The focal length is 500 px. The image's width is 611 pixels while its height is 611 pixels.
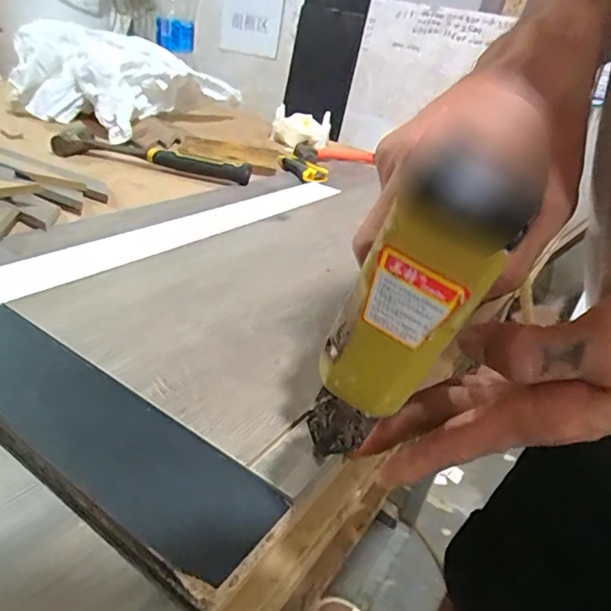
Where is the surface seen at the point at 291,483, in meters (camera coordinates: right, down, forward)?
(-0.007, 0.082, 0.231)

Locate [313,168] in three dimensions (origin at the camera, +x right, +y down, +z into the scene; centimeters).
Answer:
(1.1, -20.8, 75.6)

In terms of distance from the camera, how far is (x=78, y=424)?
251 millimetres

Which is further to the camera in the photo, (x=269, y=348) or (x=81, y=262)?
(x=81, y=262)

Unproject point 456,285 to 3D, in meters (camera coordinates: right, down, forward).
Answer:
(0.047, -0.006, 0.158)

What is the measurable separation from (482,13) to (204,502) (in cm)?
245.9

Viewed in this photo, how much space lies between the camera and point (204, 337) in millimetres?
325

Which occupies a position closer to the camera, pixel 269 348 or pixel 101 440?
pixel 101 440

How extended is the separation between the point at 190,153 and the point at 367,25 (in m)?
2.052

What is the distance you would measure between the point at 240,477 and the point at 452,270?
0.456 feet

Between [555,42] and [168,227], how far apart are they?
0.376m

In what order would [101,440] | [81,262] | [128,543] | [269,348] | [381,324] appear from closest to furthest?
[381,324] → [128,543] → [101,440] → [269,348] → [81,262]

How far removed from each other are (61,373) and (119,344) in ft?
0.122

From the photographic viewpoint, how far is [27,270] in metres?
0.387

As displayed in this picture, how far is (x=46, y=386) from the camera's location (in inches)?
10.59

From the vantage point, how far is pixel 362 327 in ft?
0.594

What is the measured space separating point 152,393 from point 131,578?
0.094 metres

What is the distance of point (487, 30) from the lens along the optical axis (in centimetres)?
214.5

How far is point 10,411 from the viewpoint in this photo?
0.853 ft

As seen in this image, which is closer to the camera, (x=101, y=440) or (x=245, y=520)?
(x=245, y=520)

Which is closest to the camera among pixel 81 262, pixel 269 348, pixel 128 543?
pixel 128 543

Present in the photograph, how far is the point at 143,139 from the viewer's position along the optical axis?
0.805 m

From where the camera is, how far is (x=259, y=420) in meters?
0.263
